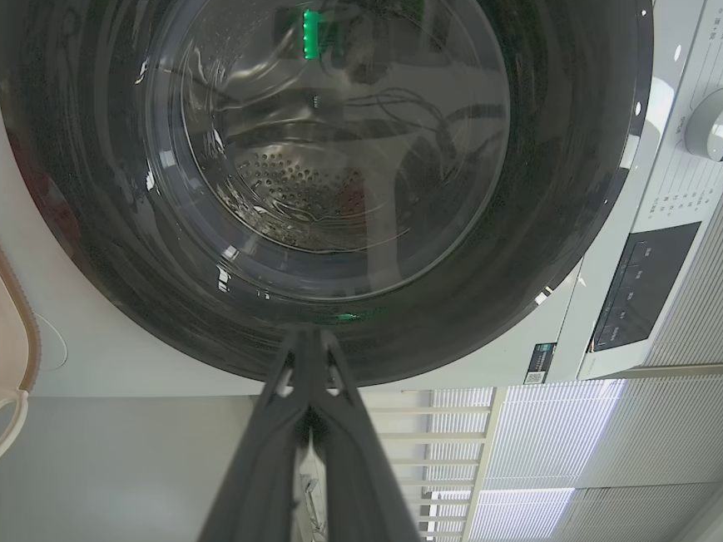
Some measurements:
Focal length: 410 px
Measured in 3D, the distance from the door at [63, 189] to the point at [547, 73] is 393 mm.
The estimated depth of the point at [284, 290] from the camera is 420 mm.
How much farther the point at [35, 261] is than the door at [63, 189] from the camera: 64 mm.
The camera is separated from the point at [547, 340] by 479 mm.
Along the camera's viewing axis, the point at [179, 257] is 371 mm out.
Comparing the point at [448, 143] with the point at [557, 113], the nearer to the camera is the point at [557, 113].
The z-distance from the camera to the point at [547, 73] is 305 mm.
